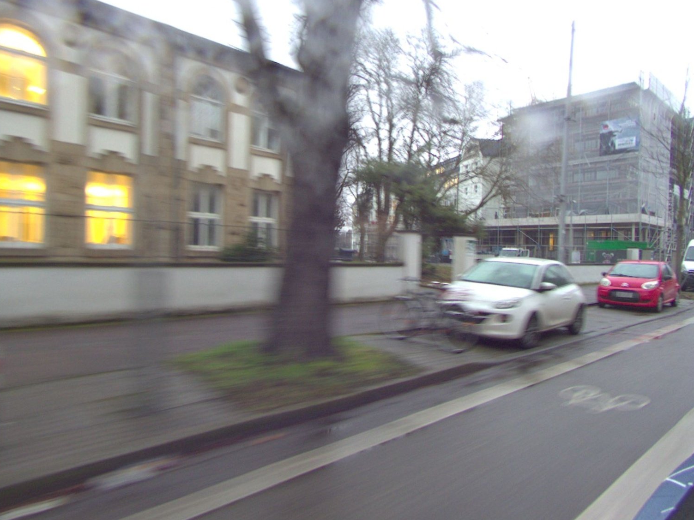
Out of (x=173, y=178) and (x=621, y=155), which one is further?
(x=621, y=155)

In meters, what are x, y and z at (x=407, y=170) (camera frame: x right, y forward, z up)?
(2.77, 21.84, 4.05)

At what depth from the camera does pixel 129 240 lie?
13.7m

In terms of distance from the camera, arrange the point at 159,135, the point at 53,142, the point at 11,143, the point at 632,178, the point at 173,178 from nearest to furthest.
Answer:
the point at 159,135, the point at 11,143, the point at 53,142, the point at 173,178, the point at 632,178

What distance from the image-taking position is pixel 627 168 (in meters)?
56.2

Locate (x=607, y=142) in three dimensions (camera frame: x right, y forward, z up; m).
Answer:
(30.39, 56.09, 13.27)

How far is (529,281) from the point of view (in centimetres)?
826

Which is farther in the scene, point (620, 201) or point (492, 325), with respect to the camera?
point (620, 201)

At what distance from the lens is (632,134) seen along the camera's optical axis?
5424cm

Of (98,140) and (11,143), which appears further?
(98,140)

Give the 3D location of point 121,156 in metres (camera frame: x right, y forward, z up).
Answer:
(-6.77, 13.23, 2.98)

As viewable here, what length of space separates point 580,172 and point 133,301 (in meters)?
61.0

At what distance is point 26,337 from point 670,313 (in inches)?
606

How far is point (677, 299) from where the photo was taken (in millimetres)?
15306

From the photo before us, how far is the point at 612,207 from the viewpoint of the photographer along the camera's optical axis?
189 feet

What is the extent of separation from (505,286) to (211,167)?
10764 mm

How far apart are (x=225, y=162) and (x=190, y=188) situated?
5.07 feet

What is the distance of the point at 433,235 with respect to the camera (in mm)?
19736

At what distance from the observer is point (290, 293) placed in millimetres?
5318

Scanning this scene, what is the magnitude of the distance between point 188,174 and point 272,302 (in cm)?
1082

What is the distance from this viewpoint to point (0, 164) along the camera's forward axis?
11665mm

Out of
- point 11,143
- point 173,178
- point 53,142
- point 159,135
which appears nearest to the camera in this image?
point 159,135

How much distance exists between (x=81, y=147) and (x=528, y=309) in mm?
12153
